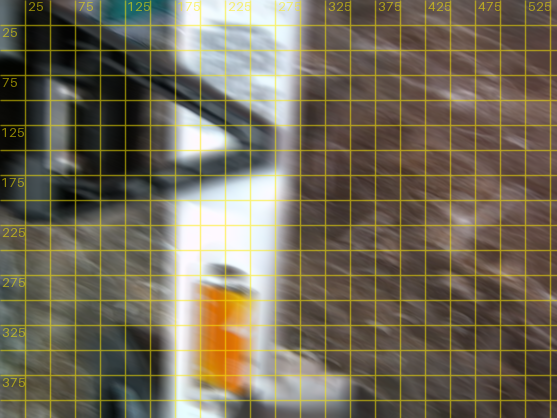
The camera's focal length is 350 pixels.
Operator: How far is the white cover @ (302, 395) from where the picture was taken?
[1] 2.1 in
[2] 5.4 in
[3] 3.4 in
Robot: 3
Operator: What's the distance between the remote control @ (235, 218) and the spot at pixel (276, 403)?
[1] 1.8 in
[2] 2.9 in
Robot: 2
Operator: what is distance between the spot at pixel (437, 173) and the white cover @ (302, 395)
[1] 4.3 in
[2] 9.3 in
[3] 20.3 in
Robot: 2
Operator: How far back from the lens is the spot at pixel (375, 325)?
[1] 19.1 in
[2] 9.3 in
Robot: 2
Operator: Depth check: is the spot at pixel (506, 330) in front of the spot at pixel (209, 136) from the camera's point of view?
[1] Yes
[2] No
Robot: 2
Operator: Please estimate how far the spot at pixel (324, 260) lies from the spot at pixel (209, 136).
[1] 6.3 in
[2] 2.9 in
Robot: 1
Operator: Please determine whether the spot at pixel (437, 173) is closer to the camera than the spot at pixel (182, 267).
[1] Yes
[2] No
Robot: 2
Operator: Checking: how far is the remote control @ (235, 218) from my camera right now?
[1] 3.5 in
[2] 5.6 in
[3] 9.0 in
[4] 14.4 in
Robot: 2
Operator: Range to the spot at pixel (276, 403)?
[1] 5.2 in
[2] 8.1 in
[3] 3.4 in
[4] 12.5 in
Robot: 3
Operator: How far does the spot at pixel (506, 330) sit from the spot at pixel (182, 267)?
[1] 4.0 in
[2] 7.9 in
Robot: 2
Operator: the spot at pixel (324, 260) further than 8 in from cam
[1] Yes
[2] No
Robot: 1
